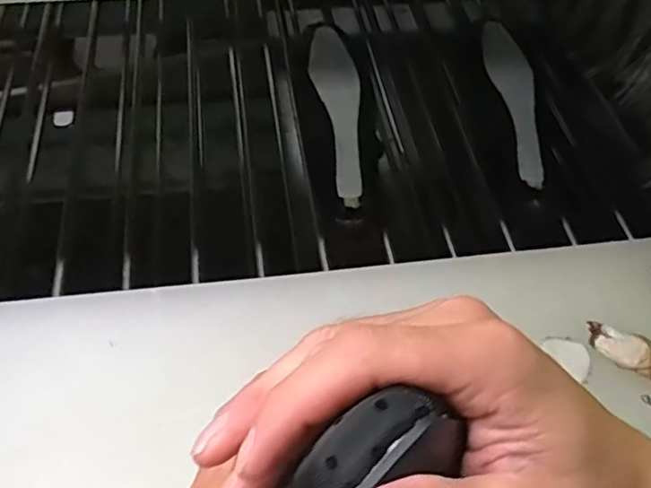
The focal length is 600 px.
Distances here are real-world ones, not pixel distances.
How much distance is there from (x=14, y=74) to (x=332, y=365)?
1.041m

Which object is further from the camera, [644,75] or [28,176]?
[28,176]

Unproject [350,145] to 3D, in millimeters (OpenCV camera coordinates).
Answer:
(25, -101, 625)

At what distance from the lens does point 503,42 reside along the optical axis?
0.686 metres

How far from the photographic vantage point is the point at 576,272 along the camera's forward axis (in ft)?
1.770

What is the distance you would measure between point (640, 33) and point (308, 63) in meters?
0.343

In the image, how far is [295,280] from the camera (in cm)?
52.1

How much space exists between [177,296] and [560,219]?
40.3 centimetres

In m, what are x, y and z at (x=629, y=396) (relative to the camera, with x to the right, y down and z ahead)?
(0.234, 0.117, 0.464)

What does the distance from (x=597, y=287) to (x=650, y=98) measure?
9.56 inches

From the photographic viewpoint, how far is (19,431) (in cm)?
43.4

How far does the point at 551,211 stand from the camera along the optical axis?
61.5 cm

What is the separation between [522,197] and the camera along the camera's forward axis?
623 mm

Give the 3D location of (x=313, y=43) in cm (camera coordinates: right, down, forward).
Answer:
(-1.3, -22.0, 66.3)

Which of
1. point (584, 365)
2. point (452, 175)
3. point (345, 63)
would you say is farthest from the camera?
point (452, 175)

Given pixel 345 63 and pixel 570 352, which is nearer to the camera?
pixel 570 352

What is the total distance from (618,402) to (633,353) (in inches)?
1.55

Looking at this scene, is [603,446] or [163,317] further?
[163,317]

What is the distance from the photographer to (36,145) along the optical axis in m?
0.976

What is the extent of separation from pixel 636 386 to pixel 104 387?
1.328ft

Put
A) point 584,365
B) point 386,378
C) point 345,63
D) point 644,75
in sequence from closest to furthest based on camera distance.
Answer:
point 386,378 → point 584,365 → point 644,75 → point 345,63

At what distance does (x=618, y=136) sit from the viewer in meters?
0.738

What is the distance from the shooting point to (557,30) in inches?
29.36
